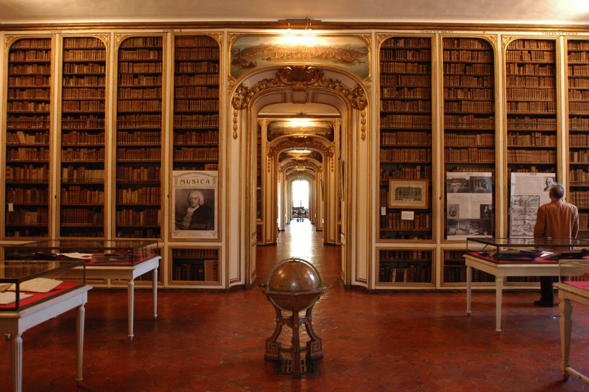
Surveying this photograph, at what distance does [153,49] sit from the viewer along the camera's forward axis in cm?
750

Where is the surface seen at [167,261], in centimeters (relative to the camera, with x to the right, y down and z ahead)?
(-216, 111, 733)

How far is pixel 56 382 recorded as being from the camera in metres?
3.59

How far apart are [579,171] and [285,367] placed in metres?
6.36

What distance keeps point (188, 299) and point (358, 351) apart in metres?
3.34

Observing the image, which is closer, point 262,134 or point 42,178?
point 42,178

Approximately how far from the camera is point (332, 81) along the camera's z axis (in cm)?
768

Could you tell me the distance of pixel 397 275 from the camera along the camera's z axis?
741 centimetres

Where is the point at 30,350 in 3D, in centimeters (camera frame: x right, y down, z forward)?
(-267, 156, 437)

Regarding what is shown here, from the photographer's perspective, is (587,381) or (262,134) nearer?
(587,381)

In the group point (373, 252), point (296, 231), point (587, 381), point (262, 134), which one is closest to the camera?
point (587, 381)

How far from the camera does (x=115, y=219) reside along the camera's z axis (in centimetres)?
739

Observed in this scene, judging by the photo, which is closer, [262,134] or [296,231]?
[262,134]

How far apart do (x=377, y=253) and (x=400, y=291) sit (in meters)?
0.74

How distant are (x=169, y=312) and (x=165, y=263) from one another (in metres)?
1.51

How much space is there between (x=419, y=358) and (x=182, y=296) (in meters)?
4.12

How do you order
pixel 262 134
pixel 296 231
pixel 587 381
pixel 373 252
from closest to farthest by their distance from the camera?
pixel 587 381
pixel 373 252
pixel 262 134
pixel 296 231

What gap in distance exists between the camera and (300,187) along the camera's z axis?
43.5 metres

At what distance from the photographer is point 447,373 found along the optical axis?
381 cm

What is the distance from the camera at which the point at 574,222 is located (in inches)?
236

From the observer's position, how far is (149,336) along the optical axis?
4.85 m

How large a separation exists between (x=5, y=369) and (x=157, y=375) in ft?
4.60

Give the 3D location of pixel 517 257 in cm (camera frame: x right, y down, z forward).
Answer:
(256, 70, 494)
